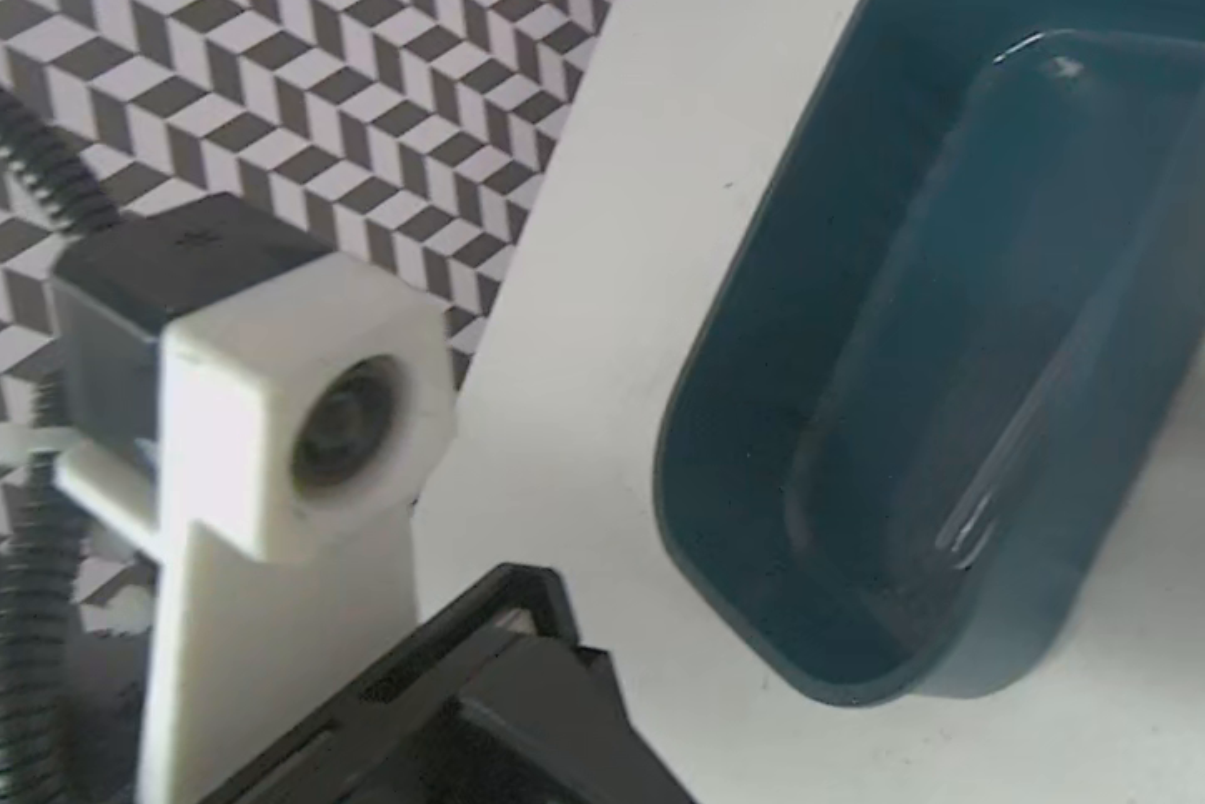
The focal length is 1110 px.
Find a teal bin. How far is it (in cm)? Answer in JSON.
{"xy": [969, 292], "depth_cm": 40.7}
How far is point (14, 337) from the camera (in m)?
0.591
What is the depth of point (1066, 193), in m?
0.393
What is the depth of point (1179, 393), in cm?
33.4
